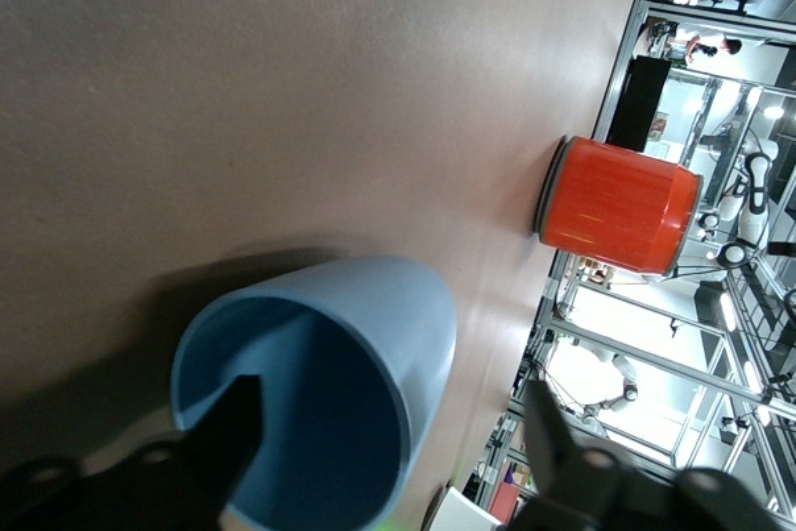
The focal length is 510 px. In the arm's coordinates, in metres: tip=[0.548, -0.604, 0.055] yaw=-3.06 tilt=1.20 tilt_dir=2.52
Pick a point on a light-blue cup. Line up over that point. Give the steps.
Light-blue cup: pixel (332, 405)
Spot straight below the gripper: (258, 350)
Gap right in the image ≈ 0.004 m
Gap up in the image ≈ -0.026 m
Image right, in the arm's axes = (cos(yaw), sin(yaw)) = (cos(-3.06), sin(-3.06)) = (-0.997, -0.082)
Image up, in the arm's axes = (-sin(yaw), cos(yaw)) = (0.082, -0.997)
Move = gap right * image right + gap up * image up = 0.004 * (-0.997, -0.082) + (-0.026) * (0.082, -0.997) = (-0.006, 0.026) m
Goal = tip + move = (0.548, -0.604) + (-0.006, 0.026) = (0.542, -0.578) m
Length of the move = sqrt((-0.006)^2 + 0.026^2) = 0.027 m
Lined up to begin with (within 0.02 m)? 0.027 >= 0.02, so no
